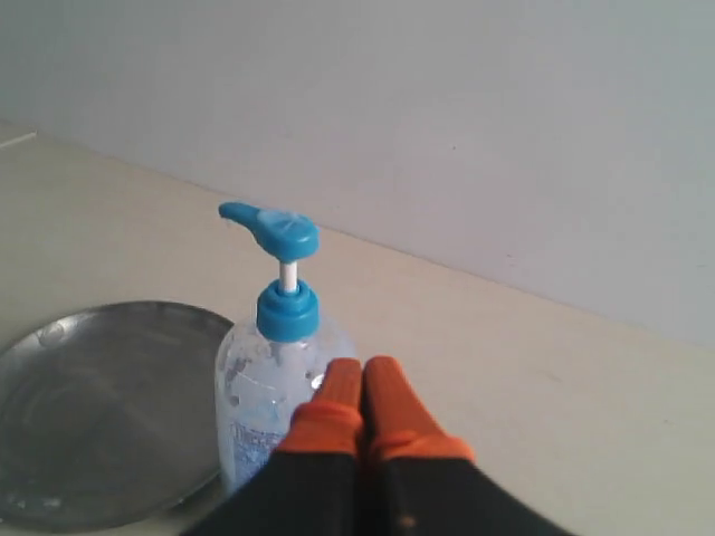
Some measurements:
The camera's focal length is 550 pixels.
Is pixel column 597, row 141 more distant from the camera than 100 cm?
Nope.
